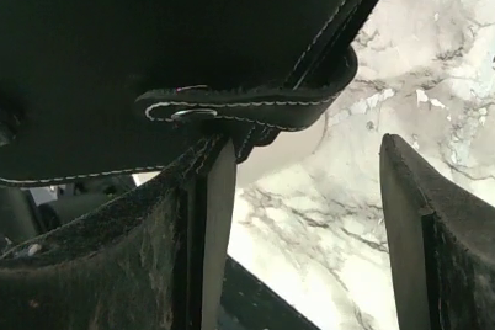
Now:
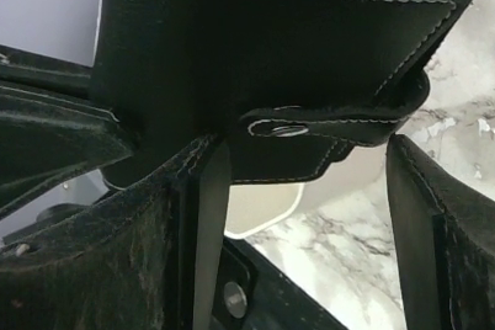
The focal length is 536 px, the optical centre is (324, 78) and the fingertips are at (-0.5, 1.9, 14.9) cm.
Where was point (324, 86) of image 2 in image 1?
[233, 63]
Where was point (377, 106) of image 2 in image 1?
[296, 86]
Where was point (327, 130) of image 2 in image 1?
[240, 113]
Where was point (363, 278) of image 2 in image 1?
[302, 251]
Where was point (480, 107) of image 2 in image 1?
[419, 78]
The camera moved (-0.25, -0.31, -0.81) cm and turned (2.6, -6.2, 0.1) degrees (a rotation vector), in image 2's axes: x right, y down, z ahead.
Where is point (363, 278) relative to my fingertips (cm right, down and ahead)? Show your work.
Match in image 1: (302, 251)
Lens distortion: small
Without the rotation = (302, 251) rotated by (-2.6, 6.2, -0.1) degrees = (361, 279)
Disparity in x = 361 - 363 = -2 px, too small to triangulate
Estimated depth ≈ 35.8 cm
Right of the camera ≈ 2.7 cm
Down from the camera ≈ 13.5 cm
From the fingertips = (right, down, depth) - fingertips = (2.7, 13.5, 35.8) - (-0.5, 1.9, 14.9) = (3.2, 11.6, 20.9) cm
Between the fingers? no
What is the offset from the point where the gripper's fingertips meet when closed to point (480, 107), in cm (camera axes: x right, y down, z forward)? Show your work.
Match in image 1: (419, 78)
Lens distortion: small
Without the rotation = (419, 78) rotated by (-2.6, 6.2, -0.1) degrees = (480, 102)
Disparity in y = 102 - 107 = -5 px, too small to triangulate
Estimated depth ≈ 29.2 cm
Right of the camera = (x - centre x) · depth / focal length = (480 - 324) · 29.2 / 536 = 8.5 cm
Down from the camera = (y - centre y) · depth / focal length = (107 - 78) · 29.2 / 536 = 1.6 cm
From the fingertips = (right, down, depth) - fingertips = (8.5, 1.6, 29.2) - (-0.5, 1.9, 14.9) = (9.0, -0.3, 14.3) cm
Between the fingers? no
